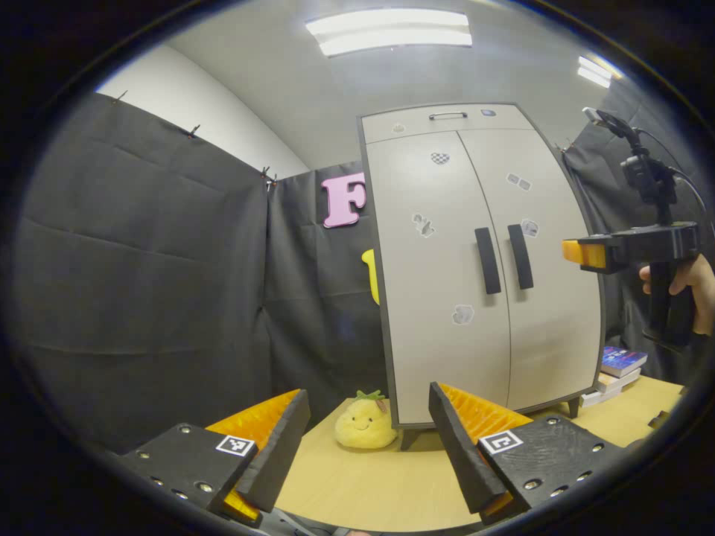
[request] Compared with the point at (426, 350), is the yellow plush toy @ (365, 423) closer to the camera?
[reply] No
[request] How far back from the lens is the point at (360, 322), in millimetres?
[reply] 1076 millimetres
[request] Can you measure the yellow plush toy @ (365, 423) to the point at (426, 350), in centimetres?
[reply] 37.9 centimetres
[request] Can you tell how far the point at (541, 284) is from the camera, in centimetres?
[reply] 40.3 centimetres
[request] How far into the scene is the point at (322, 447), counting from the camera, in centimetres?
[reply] 58.6 centimetres
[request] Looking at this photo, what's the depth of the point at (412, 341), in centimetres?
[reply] 48.0 centimetres
